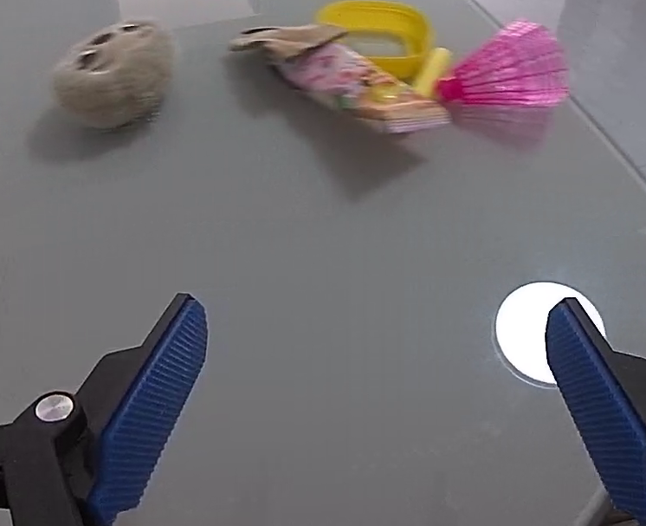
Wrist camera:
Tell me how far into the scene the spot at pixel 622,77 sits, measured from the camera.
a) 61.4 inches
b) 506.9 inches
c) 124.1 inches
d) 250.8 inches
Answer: a) 61.4 inches
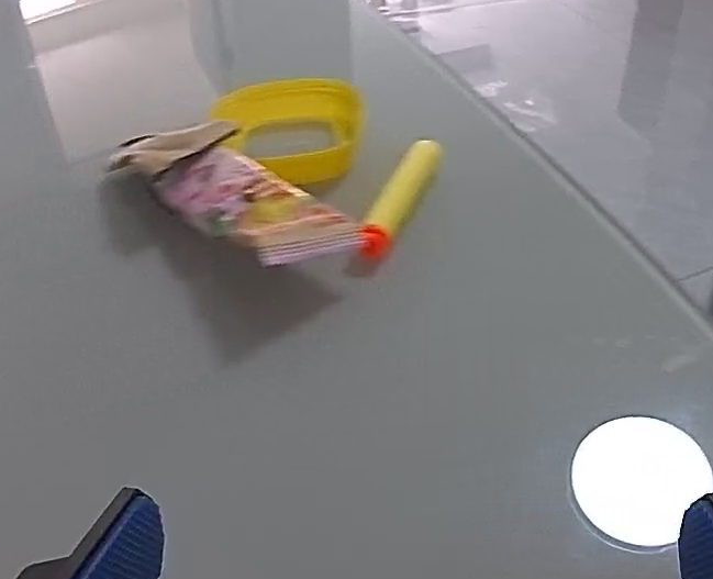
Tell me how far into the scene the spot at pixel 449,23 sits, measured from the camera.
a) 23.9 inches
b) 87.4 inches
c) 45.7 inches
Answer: b) 87.4 inches
